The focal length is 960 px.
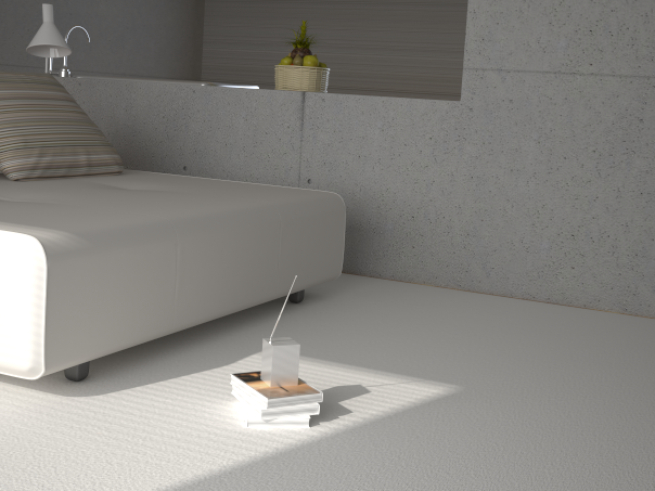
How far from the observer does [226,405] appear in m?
3.05

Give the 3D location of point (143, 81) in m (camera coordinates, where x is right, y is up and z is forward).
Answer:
(-1.15, 1.02, 5.95)

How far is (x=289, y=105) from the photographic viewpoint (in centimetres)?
552

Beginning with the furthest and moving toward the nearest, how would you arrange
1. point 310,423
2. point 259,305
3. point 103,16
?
point 103,16, point 259,305, point 310,423

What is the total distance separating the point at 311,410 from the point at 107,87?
12.3 ft

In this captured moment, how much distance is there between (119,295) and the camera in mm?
3191

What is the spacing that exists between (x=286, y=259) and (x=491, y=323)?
1000mm

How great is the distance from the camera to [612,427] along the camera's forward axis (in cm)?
306

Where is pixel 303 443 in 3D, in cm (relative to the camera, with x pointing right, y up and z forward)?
(-7, -56, 276)

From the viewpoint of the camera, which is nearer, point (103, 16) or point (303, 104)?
point (303, 104)

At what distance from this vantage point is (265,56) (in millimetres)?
10171

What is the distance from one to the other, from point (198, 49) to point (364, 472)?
8.46 m

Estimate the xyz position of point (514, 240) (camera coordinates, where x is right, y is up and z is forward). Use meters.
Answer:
(0.98, 0.03, 5.03)

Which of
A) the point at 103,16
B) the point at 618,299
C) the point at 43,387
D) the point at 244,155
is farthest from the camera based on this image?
the point at 103,16

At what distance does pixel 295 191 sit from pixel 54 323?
1.96 metres

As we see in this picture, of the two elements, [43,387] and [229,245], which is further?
[229,245]

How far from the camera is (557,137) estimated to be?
4867mm

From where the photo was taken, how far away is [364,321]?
14.2 feet

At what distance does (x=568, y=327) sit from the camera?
14.5 ft

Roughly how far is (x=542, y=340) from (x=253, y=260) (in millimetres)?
1297

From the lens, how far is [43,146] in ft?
14.7

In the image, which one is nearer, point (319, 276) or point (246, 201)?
point (246, 201)

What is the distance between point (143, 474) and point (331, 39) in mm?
7828
